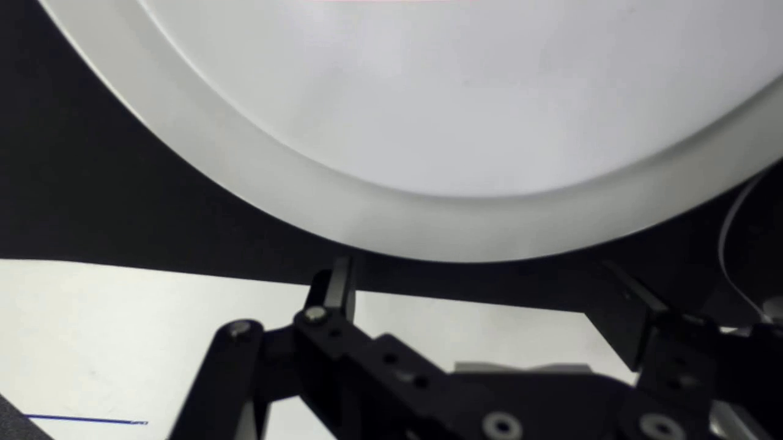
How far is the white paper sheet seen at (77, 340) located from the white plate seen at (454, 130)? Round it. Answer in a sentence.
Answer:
In the real scene, the white paper sheet seen at (77, 340) and the white plate seen at (454, 130) are separated by 8 inches, point to point.
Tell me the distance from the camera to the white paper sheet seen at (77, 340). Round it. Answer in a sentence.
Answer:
The white paper sheet seen at (77, 340) sits 8 inches from the camera.
